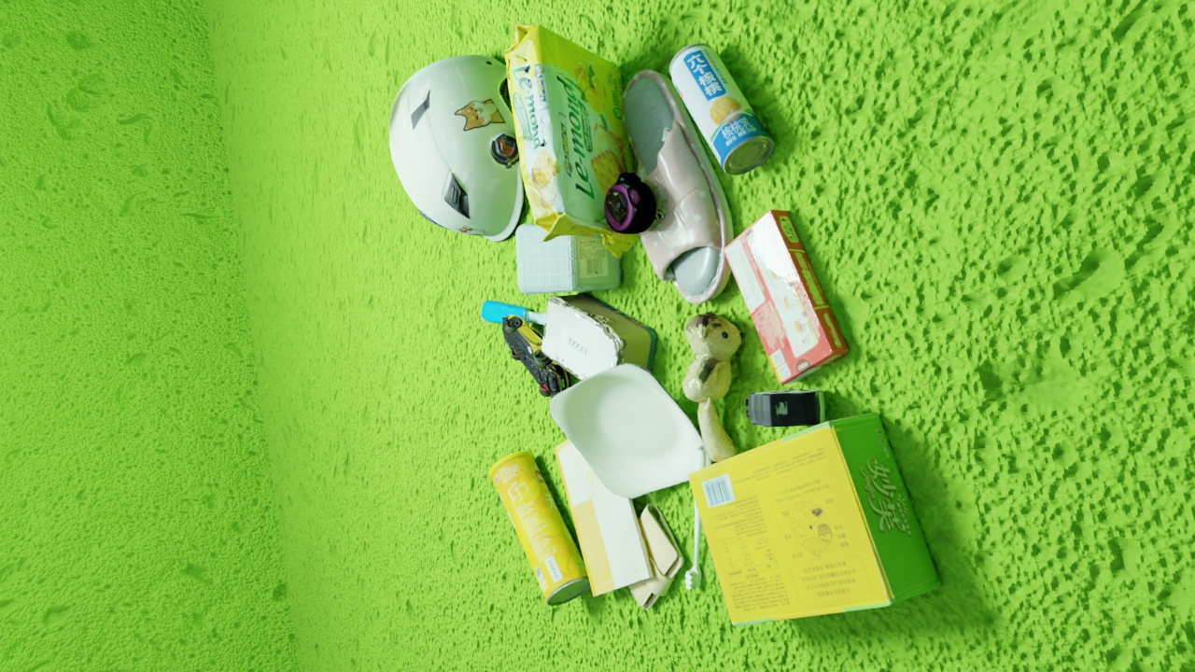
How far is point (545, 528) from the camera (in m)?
1.17
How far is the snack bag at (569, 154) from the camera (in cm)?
96.0
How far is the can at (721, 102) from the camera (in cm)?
84.7
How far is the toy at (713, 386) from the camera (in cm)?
89.2
